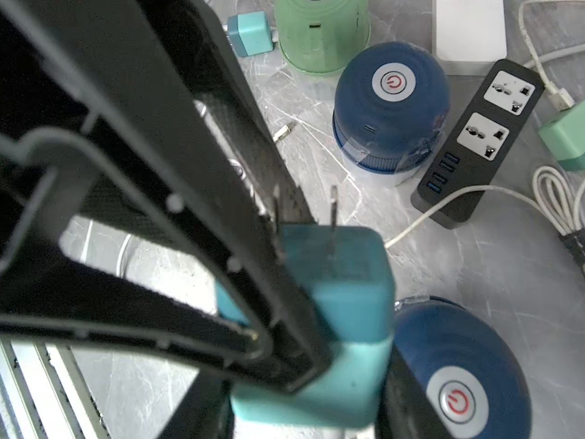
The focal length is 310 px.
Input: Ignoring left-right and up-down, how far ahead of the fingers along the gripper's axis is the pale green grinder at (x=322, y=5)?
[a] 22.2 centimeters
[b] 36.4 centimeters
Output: [a] 22.2 centimeters
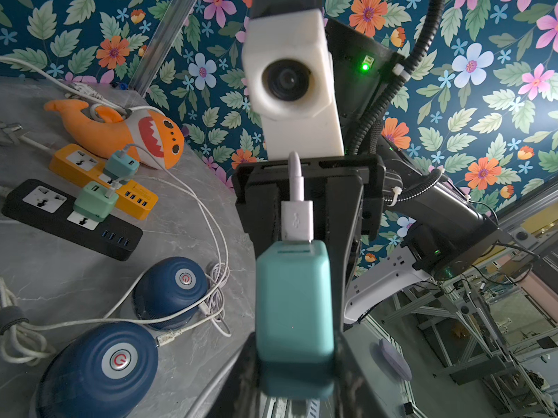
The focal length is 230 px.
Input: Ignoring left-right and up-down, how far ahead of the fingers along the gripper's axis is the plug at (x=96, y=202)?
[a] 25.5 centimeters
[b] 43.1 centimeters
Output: [a] 25.5 centimeters
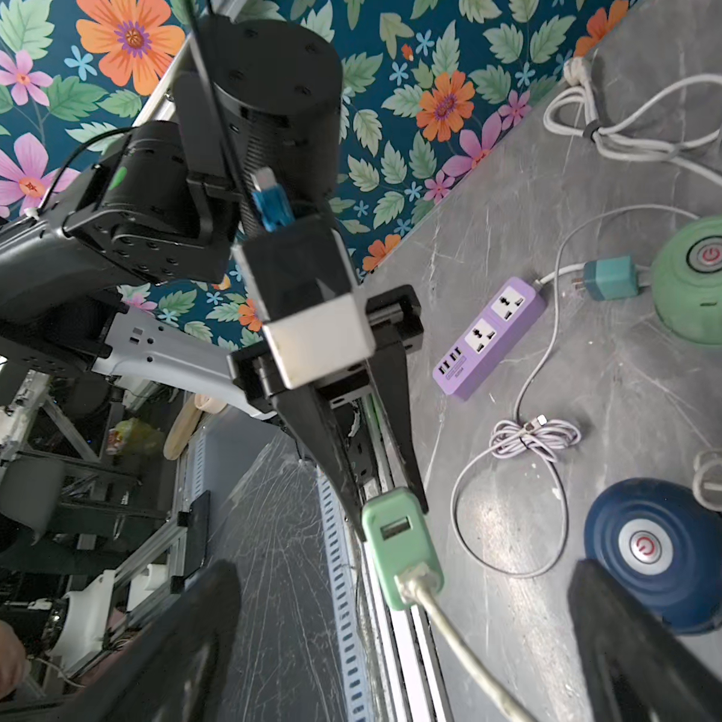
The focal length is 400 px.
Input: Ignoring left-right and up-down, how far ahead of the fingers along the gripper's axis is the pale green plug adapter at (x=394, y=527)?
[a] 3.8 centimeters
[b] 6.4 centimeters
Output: [b] 6.4 centimeters
